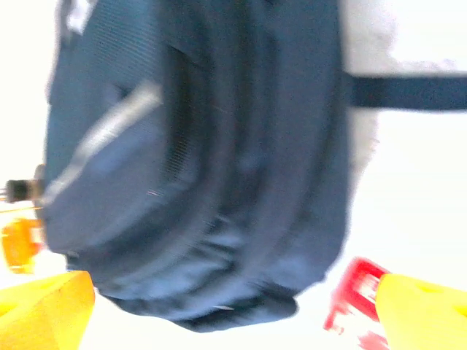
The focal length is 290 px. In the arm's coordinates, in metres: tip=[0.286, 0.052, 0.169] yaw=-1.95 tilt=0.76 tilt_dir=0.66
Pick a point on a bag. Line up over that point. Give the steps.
Bag: at (204, 160)
Where the gripper would land: (370, 214)
Offset right in the image ~ -0.050 m
Offset up in the image ~ 0.040 m
Image right, in the arm's axes = (cos(yaw), sin(yaw)) = (cos(-1.95), sin(-1.95)) = (-0.370, -0.929)
Image up, in the arm's axes = (-sin(yaw), cos(yaw)) = (0.929, -0.370)
Move = offset right * image right + offset up * image up = -0.050 * (-0.370, -0.929) + 0.040 * (0.929, -0.370) = (0.056, 0.032) m
New position = tip + move = (0.286, 0.052) + (0.056, 0.032) = (0.342, 0.084) m
Distance to move = sqrt(0.056**2 + 0.032**2) = 0.064 m
Lined up before moving (within 0.02 m)? 0.064 >= 0.02, so no
